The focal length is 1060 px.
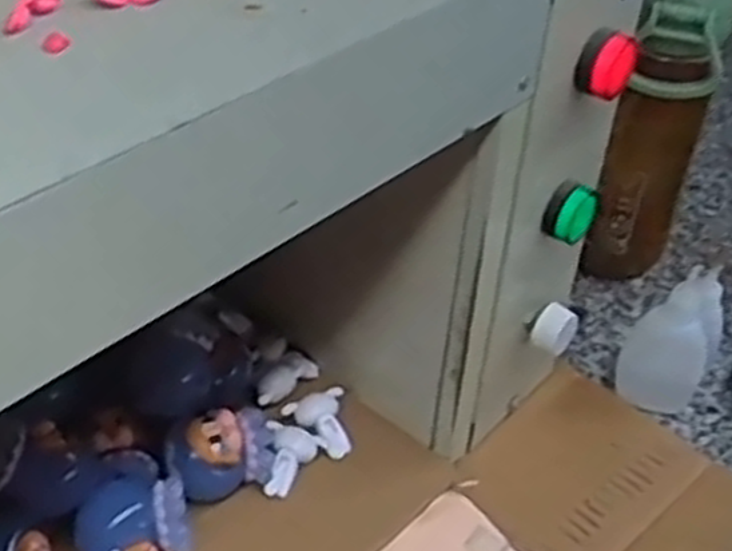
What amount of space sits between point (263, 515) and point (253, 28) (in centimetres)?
25.8

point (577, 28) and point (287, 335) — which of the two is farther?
point (287, 335)

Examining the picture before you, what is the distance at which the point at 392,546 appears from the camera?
50.2 centimetres

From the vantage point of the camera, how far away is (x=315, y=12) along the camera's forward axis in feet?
1.115

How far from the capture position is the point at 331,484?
52.1cm

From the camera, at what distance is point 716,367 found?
62.3cm

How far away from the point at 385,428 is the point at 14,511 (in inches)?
7.54

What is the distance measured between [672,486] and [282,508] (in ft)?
0.661

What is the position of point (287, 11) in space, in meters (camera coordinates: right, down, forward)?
(-0.025, -0.084, 0.337)

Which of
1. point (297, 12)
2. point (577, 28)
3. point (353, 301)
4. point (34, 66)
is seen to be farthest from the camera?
point (353, 301)

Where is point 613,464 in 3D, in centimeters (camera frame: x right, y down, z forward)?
(13.0, 9.9, 56.1)

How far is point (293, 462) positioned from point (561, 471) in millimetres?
142

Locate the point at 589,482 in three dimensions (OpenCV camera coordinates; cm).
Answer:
(11.5, 10.6, 55.1)

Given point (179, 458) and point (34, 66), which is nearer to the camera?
point (34, 66)

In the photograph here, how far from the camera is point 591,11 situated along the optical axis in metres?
0.424

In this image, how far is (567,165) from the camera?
1.618 feet

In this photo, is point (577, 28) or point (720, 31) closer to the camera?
point (577, 28)

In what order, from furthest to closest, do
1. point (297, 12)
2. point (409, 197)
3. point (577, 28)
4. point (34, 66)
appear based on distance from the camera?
point (409, 197) → point (577, 28) → point (297, 12) → point (34, 66)

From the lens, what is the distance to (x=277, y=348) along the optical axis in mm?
580

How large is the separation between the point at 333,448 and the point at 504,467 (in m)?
0.091

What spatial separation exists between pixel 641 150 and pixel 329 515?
0.290 metres

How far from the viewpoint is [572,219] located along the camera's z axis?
49.3cm

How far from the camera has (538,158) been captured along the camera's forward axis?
49.2 cm
